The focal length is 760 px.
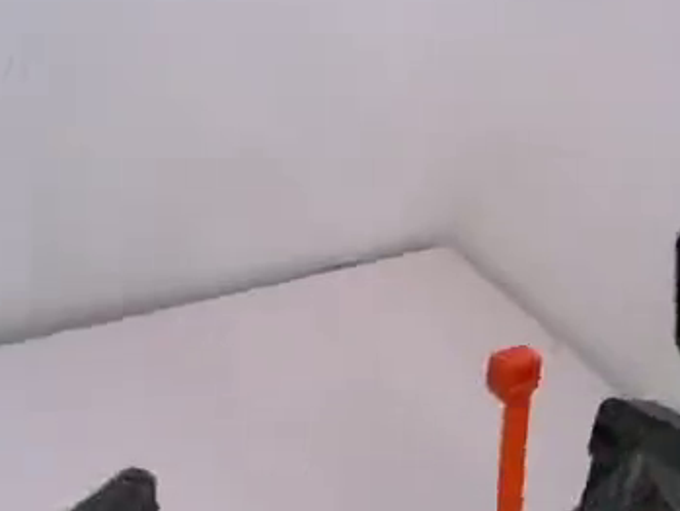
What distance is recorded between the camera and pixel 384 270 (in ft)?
3.045

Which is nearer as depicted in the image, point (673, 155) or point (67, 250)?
point (67, 250)

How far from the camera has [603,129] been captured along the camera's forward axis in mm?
909

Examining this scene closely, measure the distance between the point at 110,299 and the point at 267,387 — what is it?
0.494 ft

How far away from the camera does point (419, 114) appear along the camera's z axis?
31.98 inches

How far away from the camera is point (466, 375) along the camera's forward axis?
32.02 inches

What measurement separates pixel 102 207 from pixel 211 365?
0.533 feet

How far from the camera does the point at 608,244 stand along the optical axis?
0.927 metres

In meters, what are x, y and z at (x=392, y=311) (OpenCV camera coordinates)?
(0.060, 0.062, 0.857)

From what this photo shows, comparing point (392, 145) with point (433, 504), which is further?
point (392, 145)

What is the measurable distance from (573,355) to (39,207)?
26.86 inches

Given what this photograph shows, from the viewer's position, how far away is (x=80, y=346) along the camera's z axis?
0.603m

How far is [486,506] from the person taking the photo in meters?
0.654

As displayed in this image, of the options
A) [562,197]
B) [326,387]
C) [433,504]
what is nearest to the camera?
[433,504]

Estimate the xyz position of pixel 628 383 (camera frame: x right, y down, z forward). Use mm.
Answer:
(362, 160, 937)

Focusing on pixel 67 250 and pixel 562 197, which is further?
pixel 562 197

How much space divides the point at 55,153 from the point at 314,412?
0.298m

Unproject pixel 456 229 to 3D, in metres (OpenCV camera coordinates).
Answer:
(0.163, -0.037, 1.050)

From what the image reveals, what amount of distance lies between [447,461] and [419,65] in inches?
15.09

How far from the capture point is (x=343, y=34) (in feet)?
2.141

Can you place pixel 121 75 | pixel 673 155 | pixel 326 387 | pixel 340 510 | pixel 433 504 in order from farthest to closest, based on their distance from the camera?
1. pixel 673 155
2. pixel 326 387
3. pixel 433 504
4. pixel 340 510
5. pixel 121 75

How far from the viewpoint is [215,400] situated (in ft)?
2.030

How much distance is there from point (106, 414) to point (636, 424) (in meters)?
0.426
